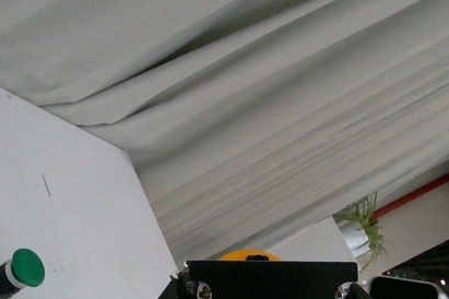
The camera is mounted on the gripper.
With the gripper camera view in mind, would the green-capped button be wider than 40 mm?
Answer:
no
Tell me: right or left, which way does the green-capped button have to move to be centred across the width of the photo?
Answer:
right
